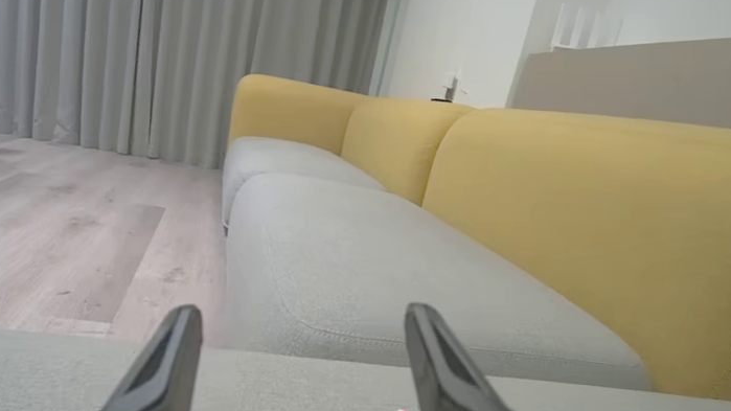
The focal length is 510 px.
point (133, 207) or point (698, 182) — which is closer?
point (698, 182)

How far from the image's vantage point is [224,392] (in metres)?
0.337

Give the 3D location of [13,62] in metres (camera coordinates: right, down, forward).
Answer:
(-2.245, -0.933, 3.136)

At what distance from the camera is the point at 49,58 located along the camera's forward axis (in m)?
3.192

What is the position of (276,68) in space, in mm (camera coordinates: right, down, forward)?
(-619, -933, 3623)

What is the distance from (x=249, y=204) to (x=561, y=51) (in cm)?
115.5

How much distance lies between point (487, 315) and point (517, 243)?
20.61 inches

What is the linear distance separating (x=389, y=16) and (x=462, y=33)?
1.325 metres

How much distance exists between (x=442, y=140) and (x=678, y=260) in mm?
988

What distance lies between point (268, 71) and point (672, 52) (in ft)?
8.931

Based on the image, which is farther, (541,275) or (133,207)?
(133,207)

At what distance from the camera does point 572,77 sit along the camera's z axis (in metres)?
1.693

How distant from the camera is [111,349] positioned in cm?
38.1

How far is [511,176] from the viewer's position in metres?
1.285

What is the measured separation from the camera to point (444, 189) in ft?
5.293

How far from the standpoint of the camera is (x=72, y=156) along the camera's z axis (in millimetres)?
2977

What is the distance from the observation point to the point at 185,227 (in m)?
2.011

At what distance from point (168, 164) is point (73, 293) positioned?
2.217m

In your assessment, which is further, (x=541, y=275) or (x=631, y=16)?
(x=631, y=16)

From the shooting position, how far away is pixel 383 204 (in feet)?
4.419

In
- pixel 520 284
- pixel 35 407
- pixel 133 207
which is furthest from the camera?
pixel 133 207

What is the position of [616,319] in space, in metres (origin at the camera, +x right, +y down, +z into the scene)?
(0.413, 0.190, 0.875)

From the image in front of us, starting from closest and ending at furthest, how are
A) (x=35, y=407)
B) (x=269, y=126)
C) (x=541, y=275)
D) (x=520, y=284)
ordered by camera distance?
1. (x=35, y=407)
2. (x=520, y=284)
3. (x=541, y=275)
4. (x=269, y=126)
